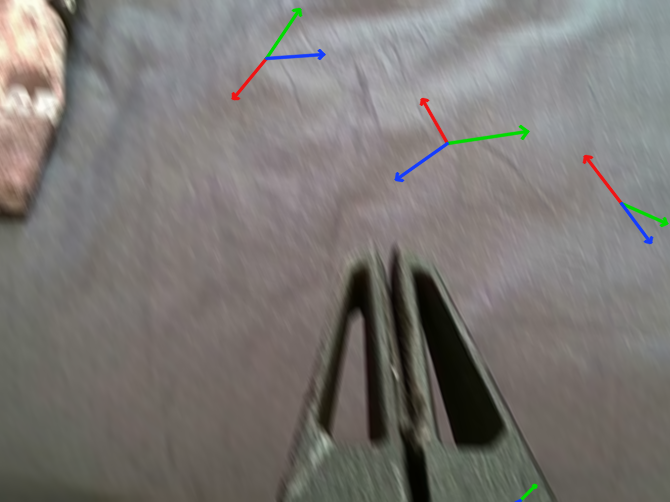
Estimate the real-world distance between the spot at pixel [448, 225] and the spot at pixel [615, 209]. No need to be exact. Around 82 millimetres.
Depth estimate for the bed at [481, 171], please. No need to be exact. Approximately 277 millimetres.
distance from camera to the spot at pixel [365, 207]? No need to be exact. Around 270 millimetres.
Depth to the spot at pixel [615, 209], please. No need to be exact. Its depth is about 274 millimetres.
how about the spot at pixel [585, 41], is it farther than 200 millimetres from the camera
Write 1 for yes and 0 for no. 1
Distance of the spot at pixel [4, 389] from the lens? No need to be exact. The spot at pixel [4, 389] sits about 258 millimetres away.
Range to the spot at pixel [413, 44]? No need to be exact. The spot at pixel [413, 44] sits about 309 millimetres away.
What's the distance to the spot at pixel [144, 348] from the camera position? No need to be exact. 255 millimetres, roughly.
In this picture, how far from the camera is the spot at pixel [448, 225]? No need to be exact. Maybe 268 millimetres.
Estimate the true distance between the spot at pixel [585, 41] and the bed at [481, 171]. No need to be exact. Approximately 104 millimetres.
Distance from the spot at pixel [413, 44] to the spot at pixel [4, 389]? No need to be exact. Roughly 261 millimetres.
